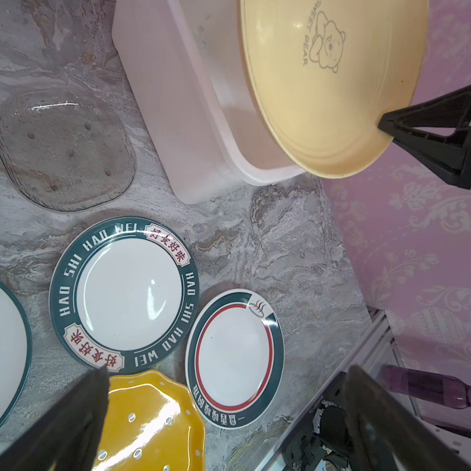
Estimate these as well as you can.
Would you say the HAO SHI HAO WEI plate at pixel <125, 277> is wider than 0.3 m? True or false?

False.

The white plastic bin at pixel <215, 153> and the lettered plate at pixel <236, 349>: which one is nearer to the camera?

The white plastic bin.

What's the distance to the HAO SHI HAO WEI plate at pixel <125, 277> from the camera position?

34.6 cm.

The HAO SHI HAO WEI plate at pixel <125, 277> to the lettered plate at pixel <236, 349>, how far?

20.2 cm.

